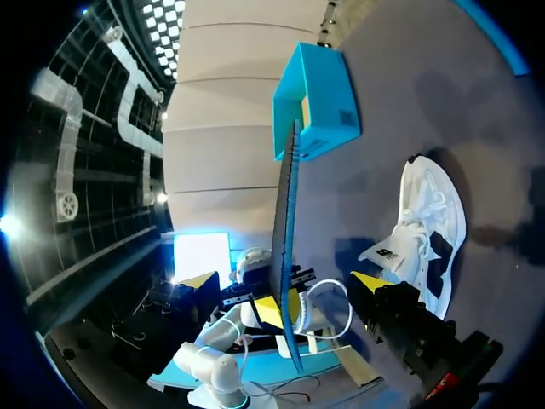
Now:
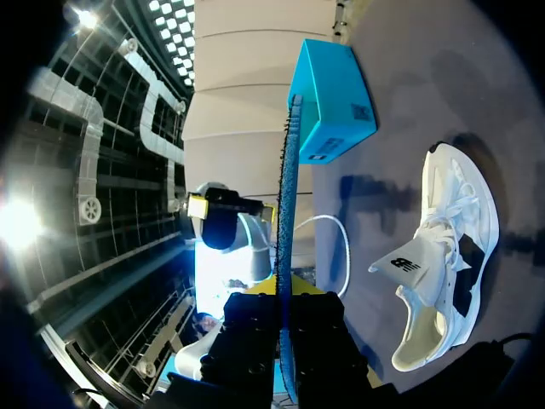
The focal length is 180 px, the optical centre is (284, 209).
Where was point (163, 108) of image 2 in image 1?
[142, 98]
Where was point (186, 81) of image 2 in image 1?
[166, 71]
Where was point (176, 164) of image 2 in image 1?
[152, 155]
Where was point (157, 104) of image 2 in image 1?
[136, 94]
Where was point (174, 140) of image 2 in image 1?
[150, 131]
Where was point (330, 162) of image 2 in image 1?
[312, 159]
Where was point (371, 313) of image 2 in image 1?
hidden
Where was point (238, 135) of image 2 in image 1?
[218, 128]
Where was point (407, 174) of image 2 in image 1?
[386, 175]
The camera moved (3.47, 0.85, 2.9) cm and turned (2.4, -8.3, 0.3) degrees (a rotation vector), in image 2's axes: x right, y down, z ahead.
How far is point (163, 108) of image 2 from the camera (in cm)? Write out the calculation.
Match in image 1: (142, 98)
Lens distortion: too large to triangulate
Depth ~ 373.0 cm
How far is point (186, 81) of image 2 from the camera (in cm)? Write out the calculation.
Match in image 1: (166, 71)
Lens distortion: too large to triangulate
Depth ~ 374.0 cm
